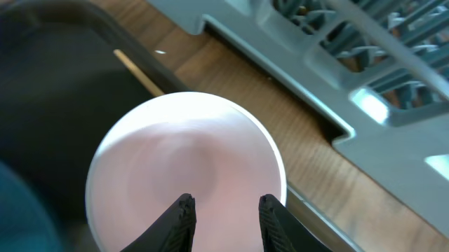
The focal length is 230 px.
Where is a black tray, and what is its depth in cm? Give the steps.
Position in the image: (71, 89)
Edges: (3, 161), (115, 23)
Apparent size = √((115 - 3)² + (161 - 23)²) = 178 px
Actual size ≈ 12.5 cm
Depth = focal length · actual size / apparent size = 230 · 12.5 / 178 = 16.2 cm
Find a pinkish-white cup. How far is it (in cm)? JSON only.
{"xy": [189, 145], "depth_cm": 14.8}
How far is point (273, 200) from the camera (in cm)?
8.5
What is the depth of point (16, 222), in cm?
13.8
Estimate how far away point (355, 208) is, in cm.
20.0
